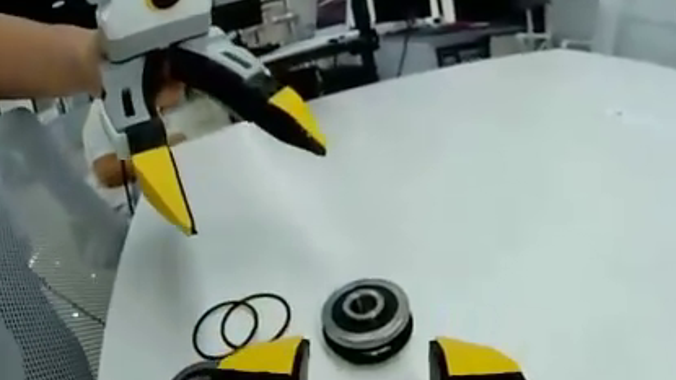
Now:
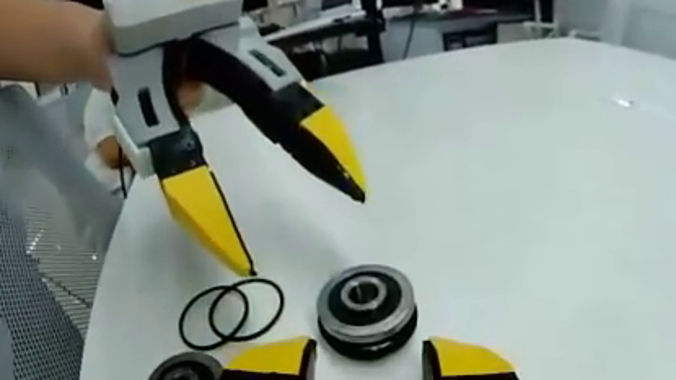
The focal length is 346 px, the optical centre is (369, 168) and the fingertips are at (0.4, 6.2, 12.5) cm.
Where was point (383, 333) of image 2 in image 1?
[382, 339]
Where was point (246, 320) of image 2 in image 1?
[256, 332]
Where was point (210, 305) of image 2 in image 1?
[222, 319]
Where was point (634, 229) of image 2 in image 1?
[621, 235]
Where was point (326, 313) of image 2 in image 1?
[330, 323]
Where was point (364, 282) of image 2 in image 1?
[364, 295]
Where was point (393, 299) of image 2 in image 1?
[390, 309]
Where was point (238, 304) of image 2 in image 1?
[248, 317]
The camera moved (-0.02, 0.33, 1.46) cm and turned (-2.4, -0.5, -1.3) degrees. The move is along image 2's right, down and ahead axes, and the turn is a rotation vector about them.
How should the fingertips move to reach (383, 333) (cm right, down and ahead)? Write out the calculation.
Same point in image 1: (382, 339)
Lens distortion: too large to triangulate
Depth ~ 12.3 cm
Right of the camera ~ 0.5 cm
Down from the camera ~ 6.4 cm
Offset = (right, down, depth) - fingertips = (0.5, 6.4, 12.3) - (0.4, 6.2, 12.5) = (0.1, 0.2, -0.2) cm
If I closed now, would that point be between the fingertips? yes
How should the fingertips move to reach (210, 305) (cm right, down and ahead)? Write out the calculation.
Same point in image 1: (222, 319)
Lens distortion: too large to triangulate
Depth ~ 16.5 cm
Right of the camera ~ -8.7 cm
Down from the camera ~ 7.5 cm
Offset = (right, down, depth) - fingertips = (-8.7, 7.5, 16.5) - (0.4, 6.2, 12.5) = (-9.1, 1.3, 4.0) cm
If I closed now, would that point be between the fingertips? no
